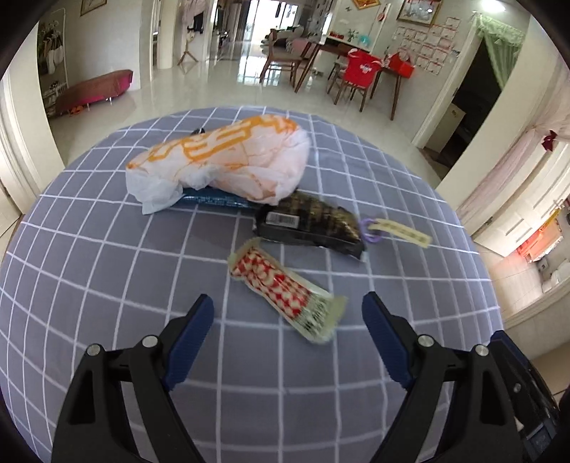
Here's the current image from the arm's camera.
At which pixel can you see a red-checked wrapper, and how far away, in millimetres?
<285, 289>, 124 mm
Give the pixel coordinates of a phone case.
I don't see any phone case in this image.
